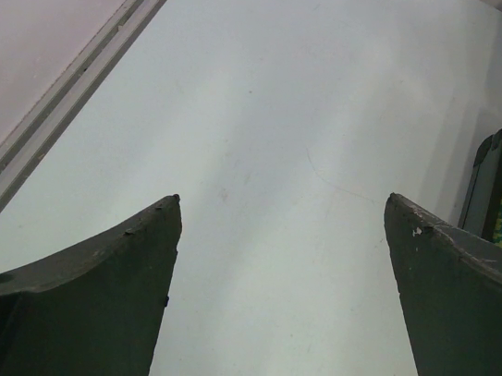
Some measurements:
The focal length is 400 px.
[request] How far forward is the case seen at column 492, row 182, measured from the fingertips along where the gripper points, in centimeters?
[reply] 16.9
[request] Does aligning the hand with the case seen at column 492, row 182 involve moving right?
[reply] yes
